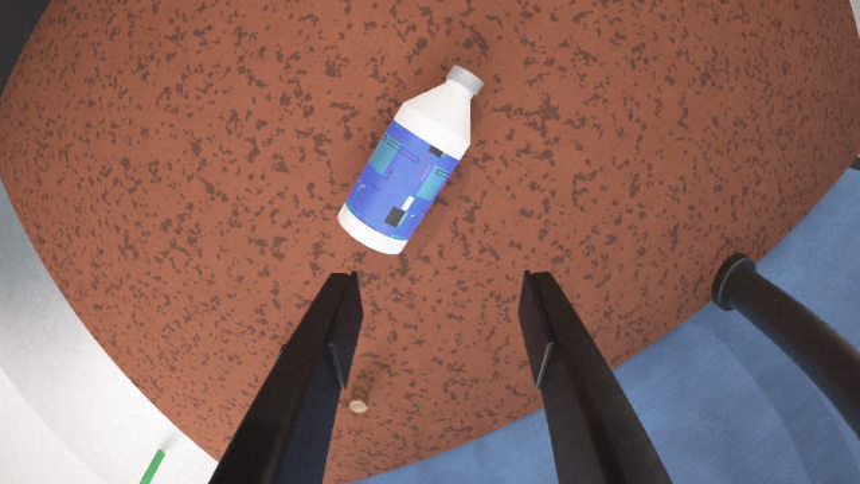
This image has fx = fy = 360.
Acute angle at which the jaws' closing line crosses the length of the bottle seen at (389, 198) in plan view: 57°
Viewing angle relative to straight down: 21°
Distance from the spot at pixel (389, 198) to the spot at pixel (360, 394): 26 cm
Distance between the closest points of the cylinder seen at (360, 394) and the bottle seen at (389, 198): 20 cm
